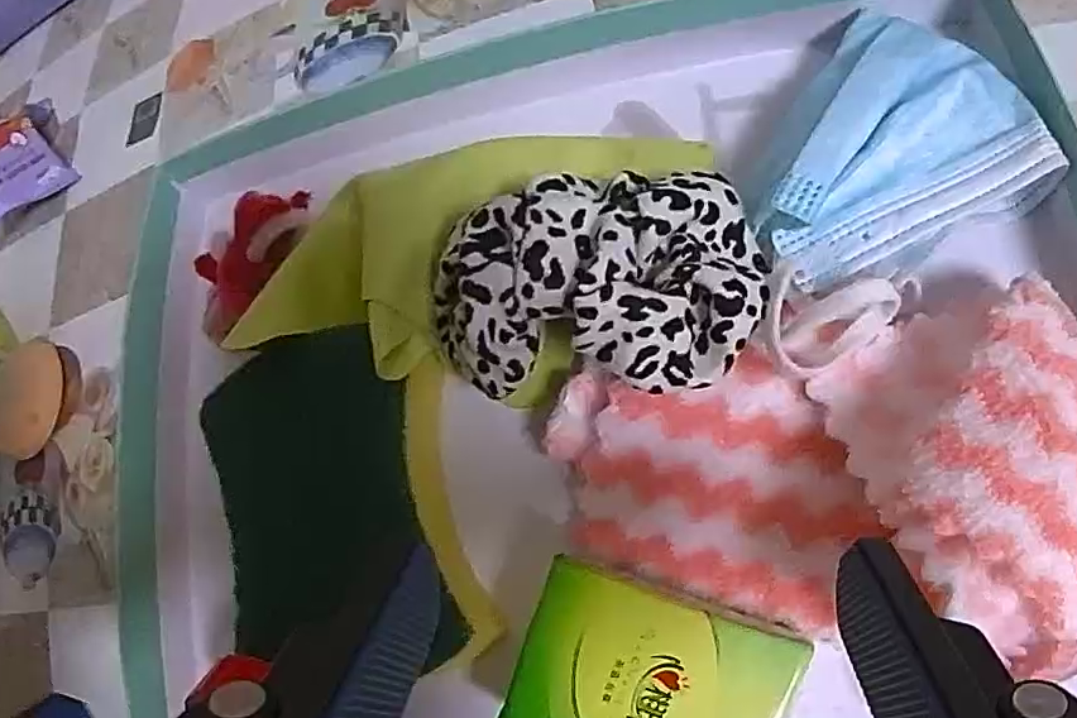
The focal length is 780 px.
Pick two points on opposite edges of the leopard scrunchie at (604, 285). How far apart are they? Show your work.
Physical size ≈ 8.8 cm
Edge pixels: (430, 294), (772, 273)
Apparent size = √((772 - 430)² + (294 - 273)²) = 343 px
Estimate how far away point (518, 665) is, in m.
0.17
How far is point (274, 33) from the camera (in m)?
0.29
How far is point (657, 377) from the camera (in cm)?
17.2
